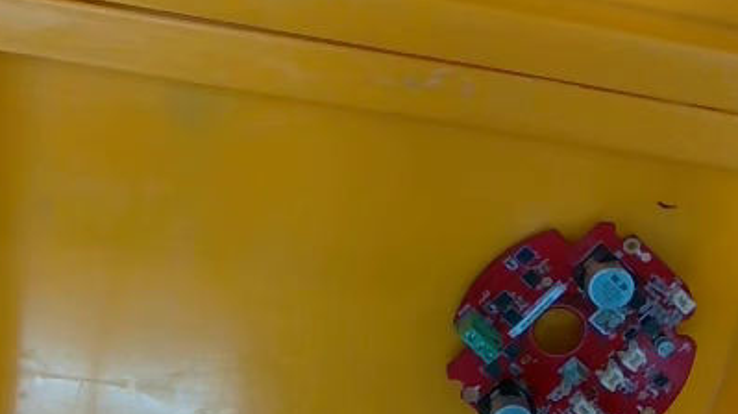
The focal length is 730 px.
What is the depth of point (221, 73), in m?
0.181
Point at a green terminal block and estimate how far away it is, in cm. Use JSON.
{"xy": [483, 339], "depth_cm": 26.2}
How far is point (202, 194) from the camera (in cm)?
25.8
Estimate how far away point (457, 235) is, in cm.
26.9
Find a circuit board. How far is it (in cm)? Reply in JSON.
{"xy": [631, 353], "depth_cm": 27.4}
